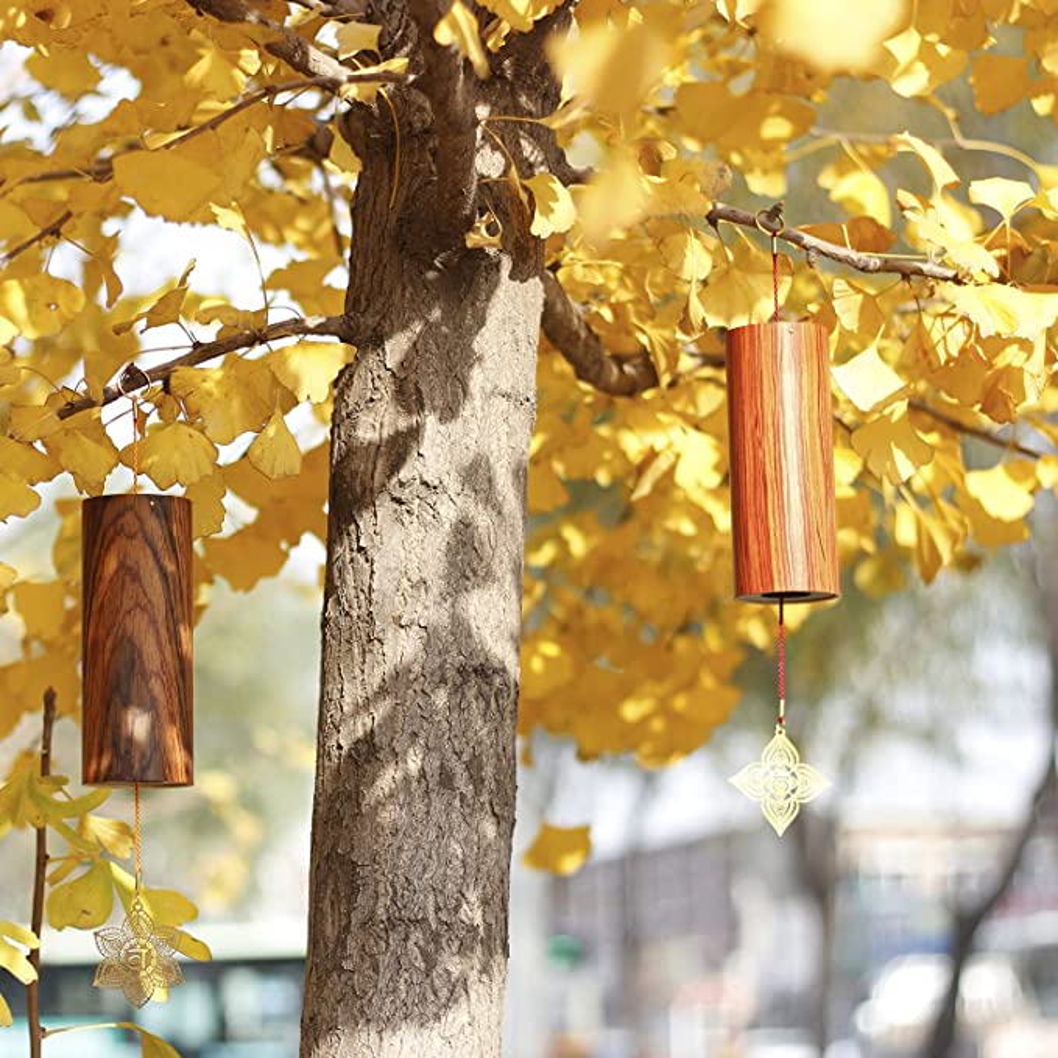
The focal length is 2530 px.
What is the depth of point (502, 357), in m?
1.544
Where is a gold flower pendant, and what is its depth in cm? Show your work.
Location: (137, 957)
Edges: (133, 899), (144, 1004)
Span in the image = sqrt((144 - 133)^2 + (1004 - 899)^2) = 106 px
True span: about 6.2 cm
Distance from the camera = focal length * true span / span in the image = 2530 * 6.2 / 106 = 148.0 cm
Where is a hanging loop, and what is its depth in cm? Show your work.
Location: (773, 234)
Edges: (770, 206), (778, 321)
Span in the image = sqrt((778 - 770)^2 + (321 - 206)^2) = 115 px
True span: about 6.8 cm
Distance from the camera = focal length * true span / span in the image = 2530 * 6.8 / 115 = 149.6 cm
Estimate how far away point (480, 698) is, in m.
1.488
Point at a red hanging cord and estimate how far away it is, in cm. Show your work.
Location: (782, 666)
Edges: (781, 596), (782, 725)
Span in the image = sqrt((782 - 781)^2 + (725 - 596)^2) = 129 px
True span: about 7.4 cm
Distance from the camera = focal length * true span / span in the image = 2530 * 7.4 / 129 = 145.1 cm
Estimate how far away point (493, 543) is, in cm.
151.7
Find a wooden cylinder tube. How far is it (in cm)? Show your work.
Location: (137, 639)
Edges: (137, 496), (137, 779)
Span in the image = 779 - 496 = 283 px
True span: about 16.3 cm
Distance from the camera = focal length * true span / span in the image = 2530 * 16.3 / 283 = 145.7 cm
